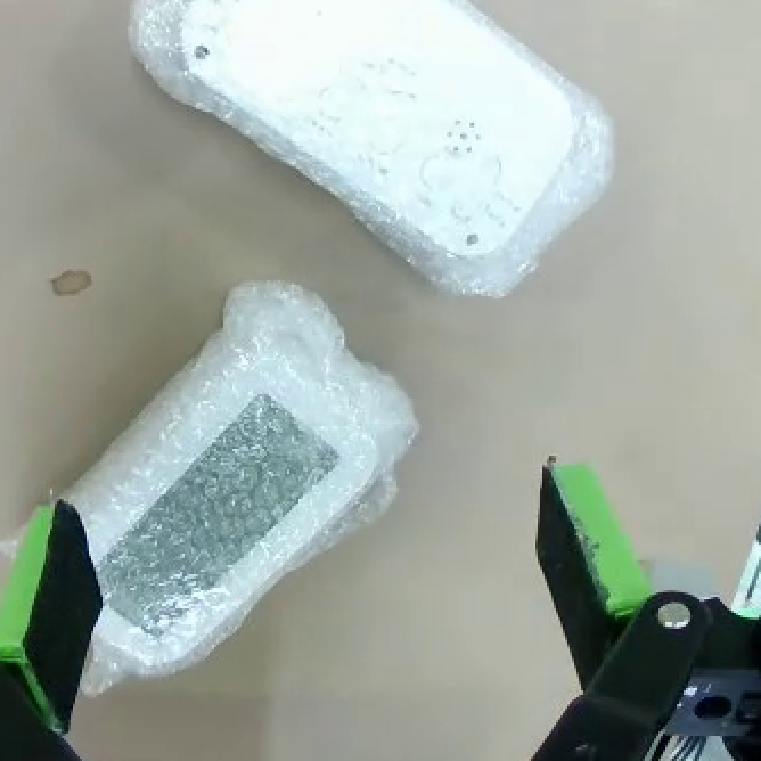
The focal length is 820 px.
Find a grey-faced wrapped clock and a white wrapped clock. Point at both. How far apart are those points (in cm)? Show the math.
Grey-faced wrapped clock: pixel (219, 502), depth: about 29.5 cm
White wrapped clock: pixel (367, 83), depth: about 26.3 cm
Gap in the image plane: about 15.5 cm
Depth gap = 29.5 - 26.3 = 3.2 cm
Distance = sqrt(gap in the image plane^2 + depth gap^2) = sqrt(15.5^2 + 3.2^2) = 15.8 cm
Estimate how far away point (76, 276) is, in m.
0.323
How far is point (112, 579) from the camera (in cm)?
29.8
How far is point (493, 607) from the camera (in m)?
0.377
